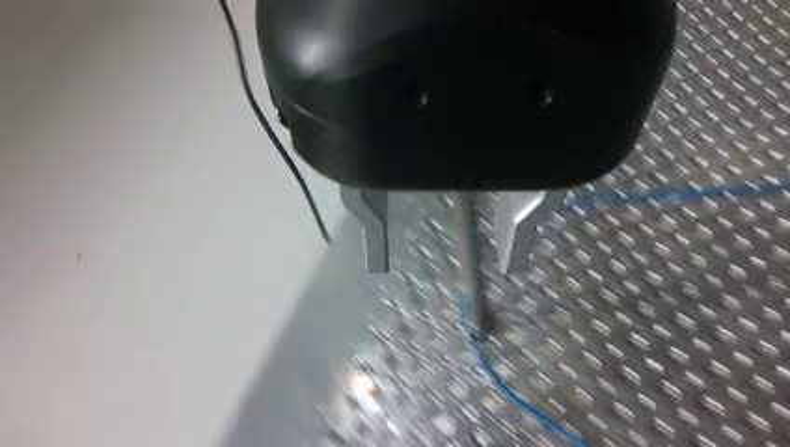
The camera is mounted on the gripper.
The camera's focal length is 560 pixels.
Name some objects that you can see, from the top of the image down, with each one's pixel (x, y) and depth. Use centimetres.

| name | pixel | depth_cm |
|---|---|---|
| blue string | [669, 194] | 35.0 |
| blue string | [464, 306] | 33.4 |

